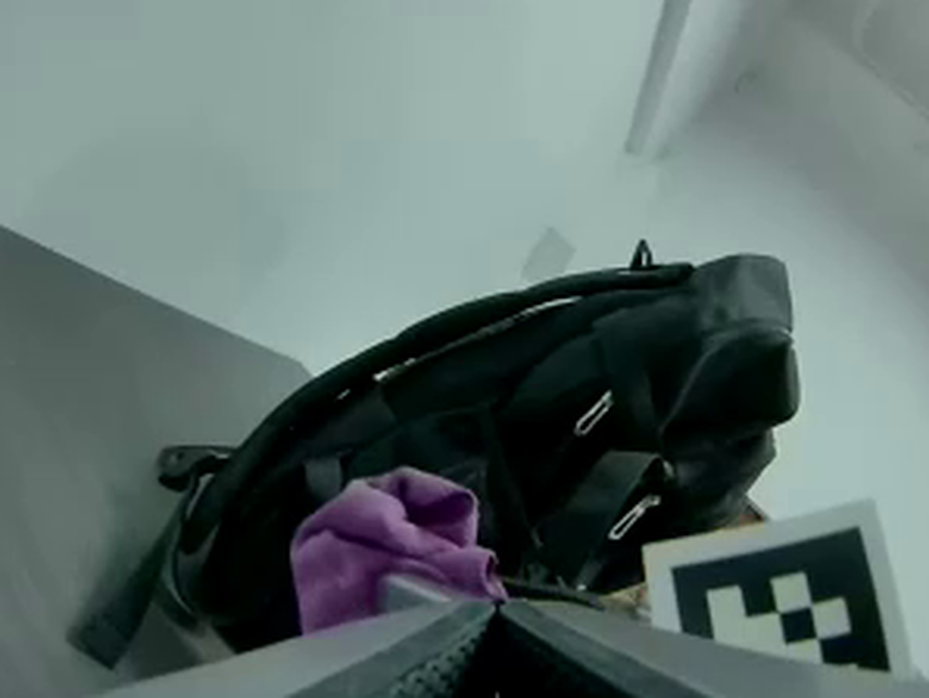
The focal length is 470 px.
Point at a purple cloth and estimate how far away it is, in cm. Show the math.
Position in the image: (409, 525)
Edges: (290, 562), (474, 530)
Apparent span = √((474 − 290)² + (562 − 530)²) = 187 px
Physical span ≈ 8.5 cm
Depth = focal length × physical span ÷ apparent span = 470 × 8.5 ÷ 187 = 21.4 cm
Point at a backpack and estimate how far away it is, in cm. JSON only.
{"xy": [609, 409], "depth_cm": 28.0}
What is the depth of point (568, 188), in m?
1.574
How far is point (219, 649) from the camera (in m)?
0.241
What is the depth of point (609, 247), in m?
1.855
